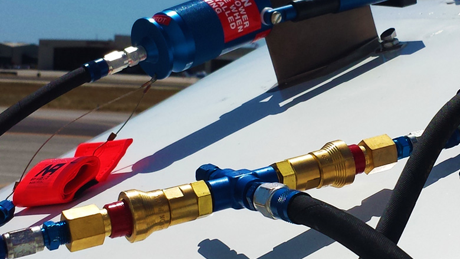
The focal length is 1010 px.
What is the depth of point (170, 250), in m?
0.727
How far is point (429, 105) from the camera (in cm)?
91.8
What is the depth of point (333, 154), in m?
0.725
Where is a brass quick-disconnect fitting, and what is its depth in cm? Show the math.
Pixel: (166, 207)
Opposite edges: (132, 216), (212, 195)
Apparent span = sqrt((212 - 132)^2 + (216 - 195)^2) = 83 px
Real span ≈ 5.2 cm
Depth = focal length * real span / apparent span = 1010 * 5.2 / 83 = 63.3 cm
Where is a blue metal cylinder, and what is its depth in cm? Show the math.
Pixel: (200, 28)
Opposite edges: (141, 63), (268, 2)
Apparent span = sqrt((268 - 141)^2 + (63 - 2)^2) = 141 px
Real span ≈ 14.1 cm
Depth = focal length * real span / apparent span = 1010 * 14.1 / 141 = 101.0 cm
